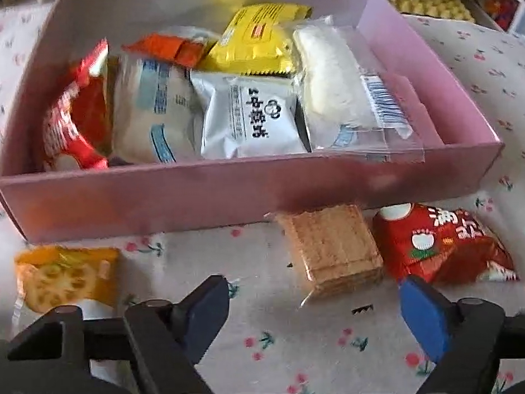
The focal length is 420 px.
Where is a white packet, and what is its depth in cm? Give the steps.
Pixel: (251, 116)
Opposite edges: (203, 116), (296, 110)
Size in the image = sqrt((296 - 203)^2 + (116 - 110)^2) = 93 px
True size: about 5.0 cm
Depth = focal length * true size / size in the image = 420 * 5.0 / 93 = 22.6 cm
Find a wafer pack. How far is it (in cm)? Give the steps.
Pixel: (332, 247)
Opposite edges: (317, 210), (349, 291)
Size in the image = sqrt((349 - 317)^2 + (291 - 210)^2) = 87 px
True size: about 3.9 cm
Depth = focal length * true size / size in the image = 420 * 3.9 / 87 = 18.8 cm
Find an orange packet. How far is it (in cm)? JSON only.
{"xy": [66, 278], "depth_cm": 14.2}
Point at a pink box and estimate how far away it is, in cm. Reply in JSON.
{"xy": [184, 197], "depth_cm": 16.8}
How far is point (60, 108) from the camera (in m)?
0.17
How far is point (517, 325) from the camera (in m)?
0.09
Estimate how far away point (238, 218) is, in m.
0.19
